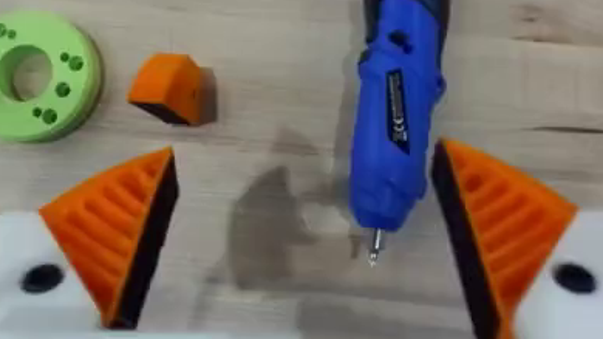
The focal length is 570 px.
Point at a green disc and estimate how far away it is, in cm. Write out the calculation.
Pixel: (27, 33)
Edges: (30, 11), (30, 140)
Size in pixels = 140 − 11 = 129 px
Actual size ≈ 8.7 cm
Depth = focal length × actual size ÷ size in pixels = 570 × 8.7 ÷ 129 = 38.4 cm
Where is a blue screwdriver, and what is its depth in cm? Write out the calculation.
Pixel: (407, 5)
Edges: (361, 86), (441, 92)
Size in pixels = √((441 − 361)² + (92 − 86)²) = 80 px
Actual size ≈ 5.1 cm
Depth = focal length × actual size ÷ size in pixels = 570 × 5.1 ÷ 80 = 36.3 cm
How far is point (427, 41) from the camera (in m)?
0.352
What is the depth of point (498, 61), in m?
0.387
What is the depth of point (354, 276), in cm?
36.9
